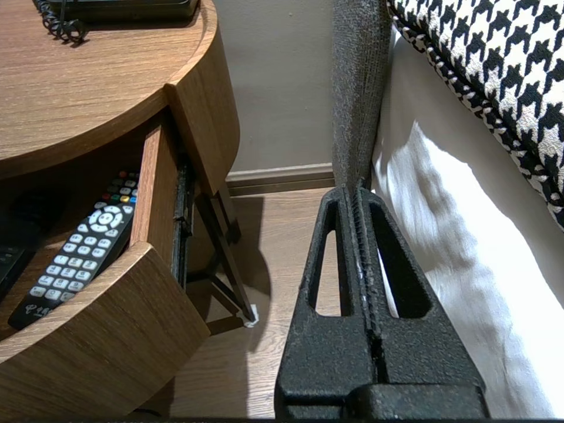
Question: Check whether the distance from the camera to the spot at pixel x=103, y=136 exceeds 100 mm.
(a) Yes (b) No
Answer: a

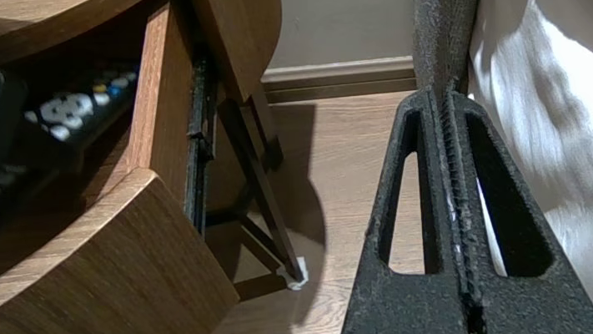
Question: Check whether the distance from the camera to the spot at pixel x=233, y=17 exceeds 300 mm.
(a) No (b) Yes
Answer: b

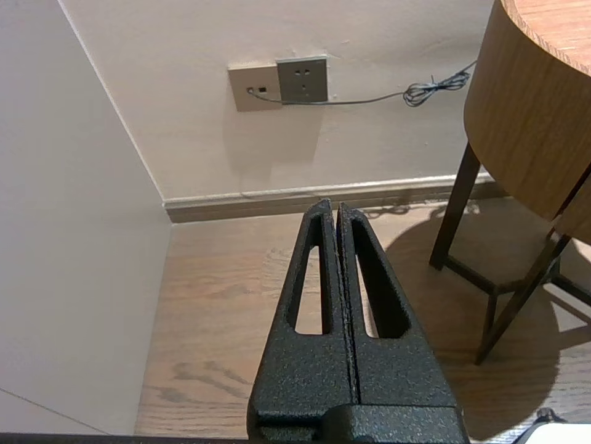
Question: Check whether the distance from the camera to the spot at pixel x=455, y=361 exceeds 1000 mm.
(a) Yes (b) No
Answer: b

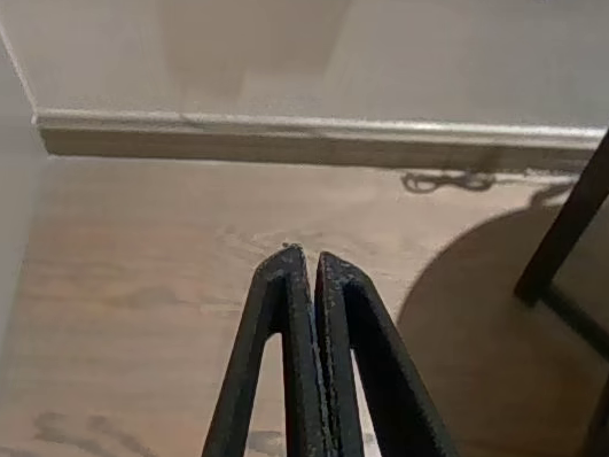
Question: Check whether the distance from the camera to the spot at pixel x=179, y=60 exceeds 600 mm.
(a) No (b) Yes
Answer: b

